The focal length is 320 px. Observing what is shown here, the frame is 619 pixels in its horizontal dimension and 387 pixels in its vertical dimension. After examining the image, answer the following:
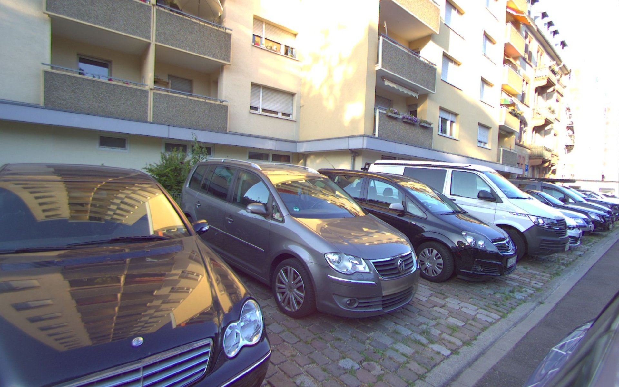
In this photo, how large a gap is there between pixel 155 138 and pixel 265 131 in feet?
15.1

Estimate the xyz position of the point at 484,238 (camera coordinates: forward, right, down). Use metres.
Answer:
(4.82, 2.69, 0.71)

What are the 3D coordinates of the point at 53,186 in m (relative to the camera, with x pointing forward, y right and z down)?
(2.77, -2.18, -0.03)

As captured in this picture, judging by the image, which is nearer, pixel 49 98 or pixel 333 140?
pixel 49 98

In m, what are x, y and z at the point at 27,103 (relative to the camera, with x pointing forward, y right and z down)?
(9.35, -8.13, -2.42)

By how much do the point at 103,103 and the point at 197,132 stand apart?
2983 mm

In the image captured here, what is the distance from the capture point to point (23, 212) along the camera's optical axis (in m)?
3.49

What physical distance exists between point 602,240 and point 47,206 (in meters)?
13.8

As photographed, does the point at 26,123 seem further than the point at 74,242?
Yes

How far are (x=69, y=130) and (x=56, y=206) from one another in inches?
317

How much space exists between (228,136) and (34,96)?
5850 mm

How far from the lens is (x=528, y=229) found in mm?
6365

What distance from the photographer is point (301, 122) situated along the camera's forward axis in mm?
15299

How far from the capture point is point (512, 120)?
22697 millimetres

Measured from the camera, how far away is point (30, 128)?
9485mm

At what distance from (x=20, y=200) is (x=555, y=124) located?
3875 cm

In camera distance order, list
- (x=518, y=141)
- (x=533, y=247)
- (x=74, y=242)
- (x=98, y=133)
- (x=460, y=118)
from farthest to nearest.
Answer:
(x=518, y=141) > (x=460, y=118) > (x=98, y=133) > (x=533, y=247) > (x=74, y=242)

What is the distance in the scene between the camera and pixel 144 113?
10952mm

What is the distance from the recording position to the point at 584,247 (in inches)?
334

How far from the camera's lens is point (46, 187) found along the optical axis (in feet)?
9.29

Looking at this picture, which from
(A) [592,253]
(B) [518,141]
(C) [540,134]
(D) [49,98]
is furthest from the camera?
(C) [540,134]

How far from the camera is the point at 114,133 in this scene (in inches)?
428

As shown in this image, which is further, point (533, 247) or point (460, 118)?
point (460, 118)
